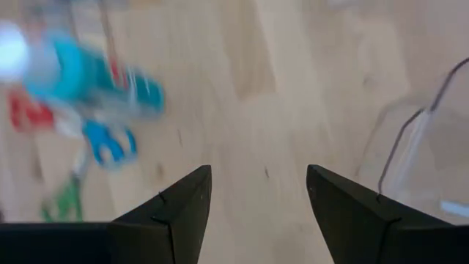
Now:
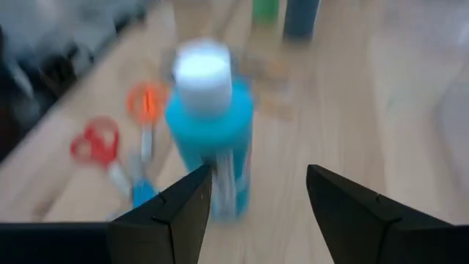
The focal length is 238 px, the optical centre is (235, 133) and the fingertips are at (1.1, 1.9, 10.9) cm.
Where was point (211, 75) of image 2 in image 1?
[17, 62]
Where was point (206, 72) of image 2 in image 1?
[12, 61]
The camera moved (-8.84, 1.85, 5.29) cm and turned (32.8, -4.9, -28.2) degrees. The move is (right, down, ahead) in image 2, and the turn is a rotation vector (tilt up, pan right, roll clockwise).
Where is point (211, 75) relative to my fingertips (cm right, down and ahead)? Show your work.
Same point in image 1: (17, 62)
Lens distortion: small
Without the rotation = (17, 62) rotated by (-32.8, 4.9, 28.2) degrees = (89, 120)
Disparity in x = 89 - 211 = -122 px
Pixels from centre = 89 - 235 = -146 px
Depth = (focal length * move right - pixels from centre * move ahead) / disparity = (238 * (-8.84) - (-146) * 5.29) / (-122) = (-2103.92 - (-772.34)) / (-122) = -1331.58 / (-122) = 10.9 cm
Right of the camera = (x - centre x) * depth / focal length = (211 - 235) * 10.9 / 238 = -1.1 cm
Down from the camera = (y - centre y) * depth / focal length = (75 - 133) * 10.9 / 238 = -2.7 cm
From the fingertips = (right, down, depth) - fingertips = (-1.1, -2.7, 10.9) - (1.1, 1.9, 10.9) = (-2.2, -4.6, 0.0) cm
Between the fingers? no
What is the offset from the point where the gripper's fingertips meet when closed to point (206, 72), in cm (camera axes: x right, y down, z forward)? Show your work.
Same point in image 1: (12, 61)
Lens distortion: small
Without the rotation = (12, 61) rotated by (-32.8, 4.9, 28.2) degrees = (87, 117)
Disparity in x = 87 - 206 = -119 px
Pixels from centre = 87 - 235 = -148 px
Depth = (focal length * move right - pixels from centre * move ahead) / disparity = (238 * (-8.84) - (-148) * 5.29) / (-119) = (-2103.92 - (-782.92)) / (-119) = -1321 / (-119) = 11.1 cm
Right of the camera = (x - centre x) * depth / focal length = (206 - 235) * 11.1 / 238 = -1.4 cm
Down from the camera = (y - centre y) * depth / focal length = (72 - 133) * 11.1 / 238 = -2.8 cm
From the fingertips = (right, down, depth) - fingertips = (-1.4, -2.8, 11.1) - (1.1, 1.9, 10.9) = (-2.5, -4.7, 0.2) cm
Between the fingers? no
